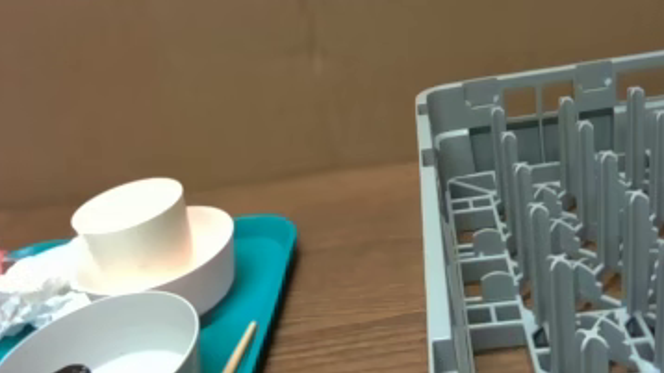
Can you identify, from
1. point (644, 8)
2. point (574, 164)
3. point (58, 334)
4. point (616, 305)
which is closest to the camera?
point (616, 305)

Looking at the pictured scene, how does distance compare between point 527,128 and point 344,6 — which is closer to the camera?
point 527,128

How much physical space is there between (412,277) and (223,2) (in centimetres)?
32.8

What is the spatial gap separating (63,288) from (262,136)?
0.822 feet

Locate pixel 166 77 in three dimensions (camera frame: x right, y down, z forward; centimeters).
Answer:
(-16.9, -11.3, 63.5)

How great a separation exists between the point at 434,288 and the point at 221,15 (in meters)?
0.430

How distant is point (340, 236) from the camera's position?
1.715ft

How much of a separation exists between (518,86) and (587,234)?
0.428 ft

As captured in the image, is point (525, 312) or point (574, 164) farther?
point (574, 164)

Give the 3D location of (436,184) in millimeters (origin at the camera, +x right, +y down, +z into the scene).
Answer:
(61, -1, 346)

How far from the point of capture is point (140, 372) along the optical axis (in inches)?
15.52

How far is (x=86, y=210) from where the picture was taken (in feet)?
1.472

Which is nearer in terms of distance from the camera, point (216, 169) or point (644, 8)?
point (644, 8)

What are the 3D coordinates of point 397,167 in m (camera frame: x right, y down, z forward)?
(0.070, -0.019, 0.625)

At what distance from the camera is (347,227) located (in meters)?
0.533

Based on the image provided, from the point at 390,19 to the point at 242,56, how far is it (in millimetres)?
154

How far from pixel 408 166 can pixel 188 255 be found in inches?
10.60

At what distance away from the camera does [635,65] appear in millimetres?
448

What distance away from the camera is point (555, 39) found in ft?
1.833

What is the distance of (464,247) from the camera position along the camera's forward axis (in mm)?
438

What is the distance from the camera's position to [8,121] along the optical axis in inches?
27.33

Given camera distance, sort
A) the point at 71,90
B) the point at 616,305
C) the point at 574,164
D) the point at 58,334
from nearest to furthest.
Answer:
the point at 616,305
the point at 58,334
the point at 574,164
the point at 71,90

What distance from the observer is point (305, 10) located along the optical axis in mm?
581
